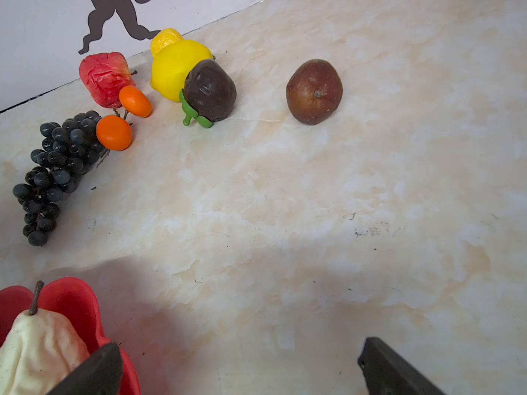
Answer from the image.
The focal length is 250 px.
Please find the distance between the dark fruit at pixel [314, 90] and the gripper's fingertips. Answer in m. approximately 0.214 metres
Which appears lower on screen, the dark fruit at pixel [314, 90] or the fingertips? the fingertips
